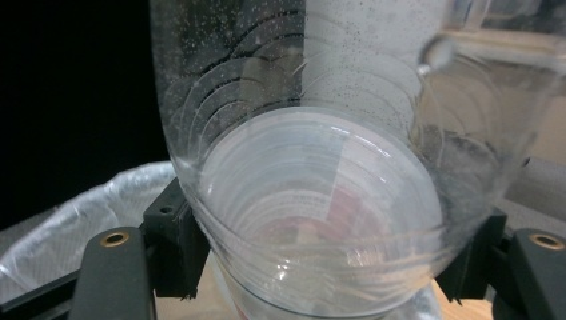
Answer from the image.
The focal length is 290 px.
Prompt: Tell me the distance from the viewpoint to the spot at (550, 172).
Response: Approximately 157.6 centimeters

Prompt: Q: distance between the spot at (531, 195) and the spot at (44, 267)?
Response: Approximately 187.3 centimeters

Prompt: Judging from the image, how far is the spot at (88, 214) from the spot at (107, 192)?
Response: Approximately 2.0 centimeters

Prompt: Depth of the spot at (531, 195) from the viewer?
Response: Approximately 142.9 centimeters

Prompt: Depth estimate for the spot at (107, 192), please.
Response: Approximately 23.0 centimeters

Prompt: I'm wondering how far the spot at (156, 170) is from the spot at (561, 175).
Response: Approximately 207.5 centimeters

Prompt: Give me the depth of the spot at (156, 170).
Response: Approximately 25.1 centimeters

